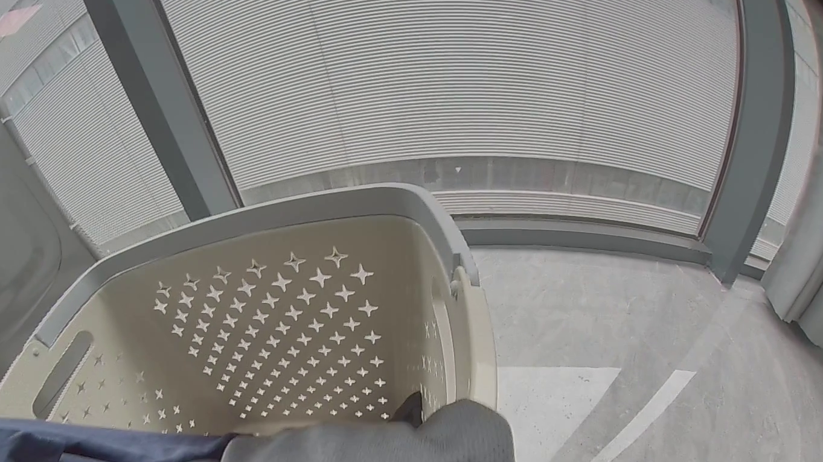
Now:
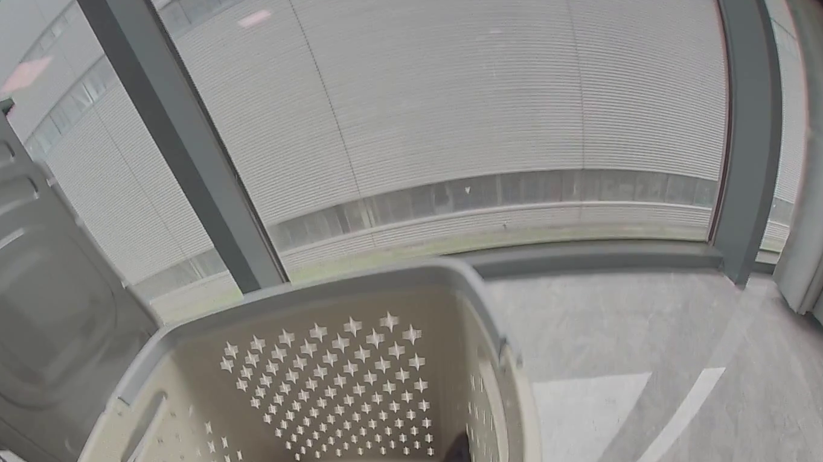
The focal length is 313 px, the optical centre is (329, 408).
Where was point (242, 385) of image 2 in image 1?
[178, 329]
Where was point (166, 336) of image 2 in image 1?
[94, 271]
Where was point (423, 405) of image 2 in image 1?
[375, 360]
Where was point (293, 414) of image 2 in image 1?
[234, 364]
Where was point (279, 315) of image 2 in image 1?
[214, 247]
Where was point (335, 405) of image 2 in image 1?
[279, 355]
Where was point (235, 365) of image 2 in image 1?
[169, 306]
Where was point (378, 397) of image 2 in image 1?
[325, 348]
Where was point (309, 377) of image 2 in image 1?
[249, 322]
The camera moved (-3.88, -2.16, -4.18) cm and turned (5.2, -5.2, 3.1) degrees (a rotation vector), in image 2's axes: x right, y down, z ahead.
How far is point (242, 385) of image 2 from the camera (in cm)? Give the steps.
Match in image 1: (178, 329)
Lens distortion: too large to triangulate
Depth ~ 43.3 cm
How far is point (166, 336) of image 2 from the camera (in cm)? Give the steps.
Match in image 1: (94, 271)
Lens distortion: too large to triangulate
Depth ~ 36.0 cm
